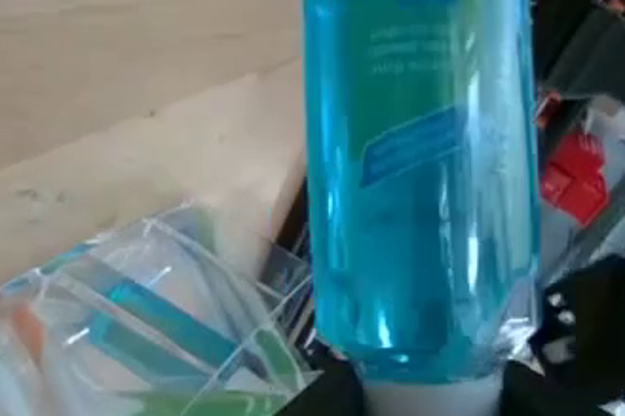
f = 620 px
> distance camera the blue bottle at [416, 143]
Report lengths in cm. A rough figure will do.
8 centimetres.
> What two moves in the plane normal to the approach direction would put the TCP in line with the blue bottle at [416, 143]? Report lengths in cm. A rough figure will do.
0 centimetres to the left, 4 centimetres up.
